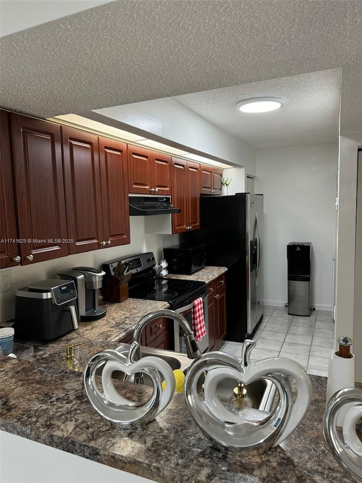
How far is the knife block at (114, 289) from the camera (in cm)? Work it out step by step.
Endpoints: (112, 275), (112, 303)
True size ~ 21.4 cm
Apparent size = 303 - 275 = 28 px
Focal length ~ 340 px
Distance from the camera = focal length * true size / apparent size = 340 * 21.4 / 28 = 259.9 cm
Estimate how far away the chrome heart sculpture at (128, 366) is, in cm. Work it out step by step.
Endpoints: (84, 384), (175, 384)
True size ~ 22.1 cm
Apparent size = 175 - 84 = 91 px
Distance from the camera = focal length * true size / apparent size = 340 * 22.1 / 91 = 82.6 cm
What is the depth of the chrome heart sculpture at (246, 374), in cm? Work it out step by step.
Endpoints: (185, 395), (311, 395)
True size ~ 26.3 cm
Apparent size = 311 - 185 = 126 px
Distance from the camera = focal length * true size / apparent size = 340 * 26.3 / 126 = 71.0 cm
